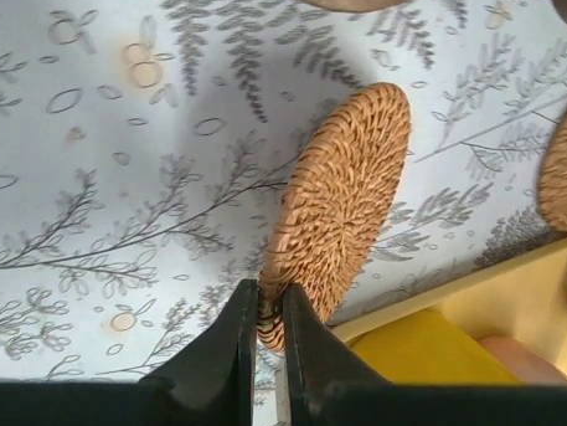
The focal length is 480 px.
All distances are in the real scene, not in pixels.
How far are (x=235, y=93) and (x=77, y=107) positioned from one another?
49 mm

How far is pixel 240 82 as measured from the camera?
0.522 ft

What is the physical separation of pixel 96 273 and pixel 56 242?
0.72 inches

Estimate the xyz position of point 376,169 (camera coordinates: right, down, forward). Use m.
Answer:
(0.033, -0.015, 0.173)

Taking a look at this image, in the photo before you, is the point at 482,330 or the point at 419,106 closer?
the point at 419,106

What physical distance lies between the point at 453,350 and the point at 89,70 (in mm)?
191

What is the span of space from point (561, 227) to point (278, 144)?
199mm

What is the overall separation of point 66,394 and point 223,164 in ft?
0.463

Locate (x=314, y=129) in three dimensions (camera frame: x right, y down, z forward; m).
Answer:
(0.011, -0.031, 0.180)

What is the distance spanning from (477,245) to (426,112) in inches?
3.74

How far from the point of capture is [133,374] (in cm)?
19.7

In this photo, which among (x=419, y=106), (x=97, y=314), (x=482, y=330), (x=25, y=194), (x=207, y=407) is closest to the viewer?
(x=207, y=407)

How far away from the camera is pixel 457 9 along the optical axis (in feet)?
0.601

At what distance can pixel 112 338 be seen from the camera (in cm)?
18.4

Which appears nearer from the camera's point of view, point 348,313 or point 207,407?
point 207,407

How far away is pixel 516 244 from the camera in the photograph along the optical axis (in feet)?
0.905

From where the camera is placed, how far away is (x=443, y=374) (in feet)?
0.685

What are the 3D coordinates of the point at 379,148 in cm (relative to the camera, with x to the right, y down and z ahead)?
(3.3, -2.2, 16.9)

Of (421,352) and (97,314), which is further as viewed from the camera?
(421,352)

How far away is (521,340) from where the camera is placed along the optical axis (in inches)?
13.10

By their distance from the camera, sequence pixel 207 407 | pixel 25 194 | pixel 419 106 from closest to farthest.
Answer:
pixel 207 407
pixel 25 194
pixel 419 106

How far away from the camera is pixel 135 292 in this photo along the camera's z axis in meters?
0.179

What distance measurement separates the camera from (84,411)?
0.032 meters
